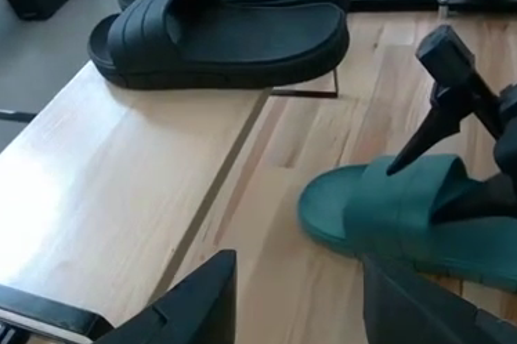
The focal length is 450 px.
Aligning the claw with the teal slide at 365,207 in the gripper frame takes 2.9 inches to the right and 3.3 inches down.
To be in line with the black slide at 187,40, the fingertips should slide 2.9 inches to the left.
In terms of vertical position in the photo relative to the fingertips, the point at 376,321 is further down.
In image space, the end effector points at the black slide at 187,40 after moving up.
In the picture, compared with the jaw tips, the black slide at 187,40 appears higher.
